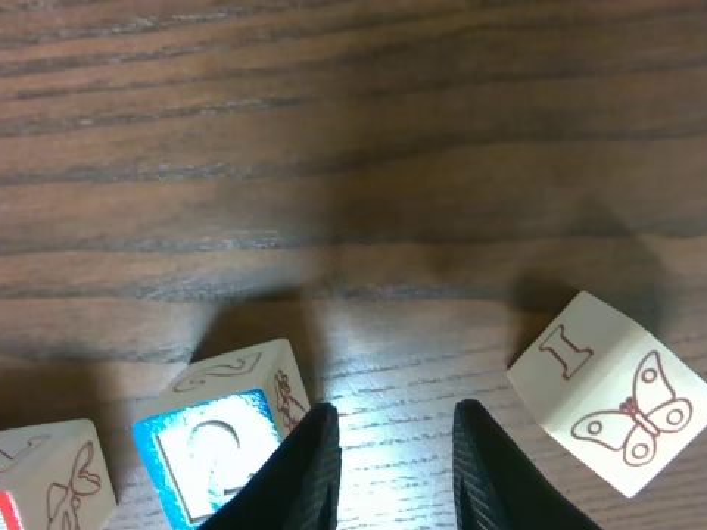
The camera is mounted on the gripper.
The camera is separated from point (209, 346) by 13 cm.
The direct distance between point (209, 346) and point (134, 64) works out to 7 cm.
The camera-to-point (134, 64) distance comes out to 12 cm.
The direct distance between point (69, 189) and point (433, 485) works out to 12 cm.
